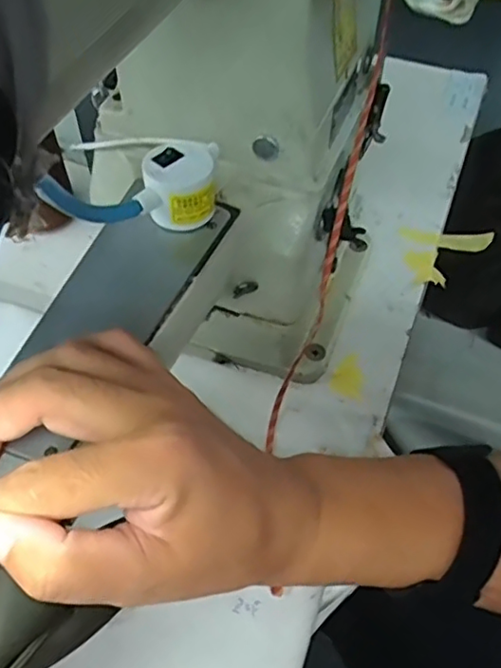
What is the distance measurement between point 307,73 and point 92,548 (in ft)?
0.769

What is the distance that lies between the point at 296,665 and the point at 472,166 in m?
0.555

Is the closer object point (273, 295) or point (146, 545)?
point (146, 545)

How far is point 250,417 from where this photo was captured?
41.5 centimetres

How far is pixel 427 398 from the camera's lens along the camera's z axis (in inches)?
26.80

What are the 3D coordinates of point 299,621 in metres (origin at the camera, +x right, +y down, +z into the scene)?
(0.027, 0.158, 0.337)

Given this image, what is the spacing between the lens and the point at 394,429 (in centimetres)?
72.6

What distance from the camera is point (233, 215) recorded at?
343 mm

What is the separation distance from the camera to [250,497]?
9.37 inches

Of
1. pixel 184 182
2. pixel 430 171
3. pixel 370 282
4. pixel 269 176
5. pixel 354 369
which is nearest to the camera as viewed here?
pixel 184 182

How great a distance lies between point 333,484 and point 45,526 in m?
0.124

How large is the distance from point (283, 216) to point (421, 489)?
6.65 inches

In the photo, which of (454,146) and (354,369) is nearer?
(354,369)

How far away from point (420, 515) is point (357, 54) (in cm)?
26.2

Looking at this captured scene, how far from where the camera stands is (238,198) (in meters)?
0.349

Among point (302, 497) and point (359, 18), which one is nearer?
point (302, 497)

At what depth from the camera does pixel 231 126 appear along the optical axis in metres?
0.342

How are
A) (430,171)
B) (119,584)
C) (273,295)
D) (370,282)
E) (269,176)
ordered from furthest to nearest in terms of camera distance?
(430,171) → (370,282) → (273,295) → (269,176) → (119,584)

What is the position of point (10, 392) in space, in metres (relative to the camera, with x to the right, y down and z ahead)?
(-0.088, 0.021, 0.229)

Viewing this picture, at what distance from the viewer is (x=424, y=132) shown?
24.75 inches

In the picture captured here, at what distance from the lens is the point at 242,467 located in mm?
242

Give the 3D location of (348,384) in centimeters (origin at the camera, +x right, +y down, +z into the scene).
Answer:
(7.4, 3.8, 46.1)
